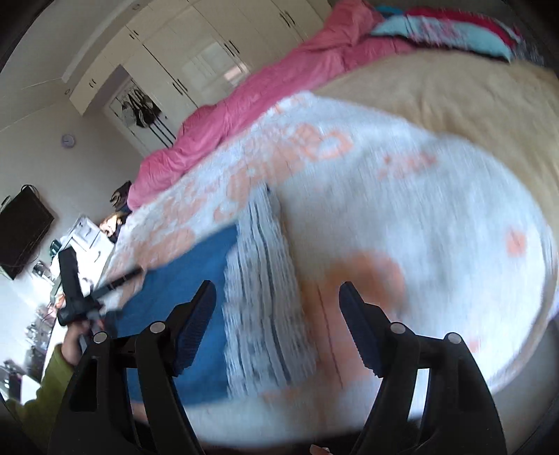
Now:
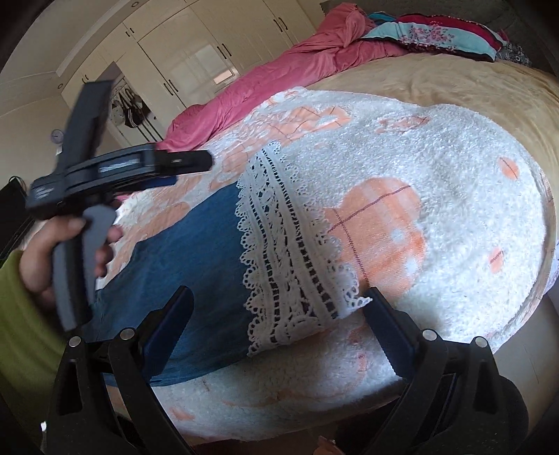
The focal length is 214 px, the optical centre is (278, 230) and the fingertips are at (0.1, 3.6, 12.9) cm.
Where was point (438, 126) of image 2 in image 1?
[445, 174]
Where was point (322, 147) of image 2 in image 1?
[320, 193]
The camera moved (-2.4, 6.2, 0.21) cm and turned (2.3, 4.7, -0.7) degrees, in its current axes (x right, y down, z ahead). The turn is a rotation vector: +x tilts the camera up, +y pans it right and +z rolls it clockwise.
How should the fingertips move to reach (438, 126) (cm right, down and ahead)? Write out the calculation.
In image 1: (445, 174)
Lens distortion: too large to triangulate
Estimated depth ≈ 14.6 cm
Right of the camera ≈ 15.6 cm
Down from the camera ≈ -10.1 cm
Offset = (right, down, depth) - fingertips = (15.6, -10.1, 14.6) - (0.1, 3.6, 12.9) = (15.5, -13.7, 1.7) cm
Would closing now pinch that exact spot? no
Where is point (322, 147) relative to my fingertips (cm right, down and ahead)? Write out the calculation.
In image 1: (320, 193)
Lens distortion: too large to triangulate
Estimated depth ≈ 23.2 cm
Right of the camera ≈ 5.1 cm
Down from the camera ≈ -9.6 cm
Offset = (right, down, depth) - fingertips = (5.1, -9.6, 23.2) - (0.1, 3.6, 12.9) = (5.0, -13.2, 10.3) cm
Would closing now pinch that exact spot? no
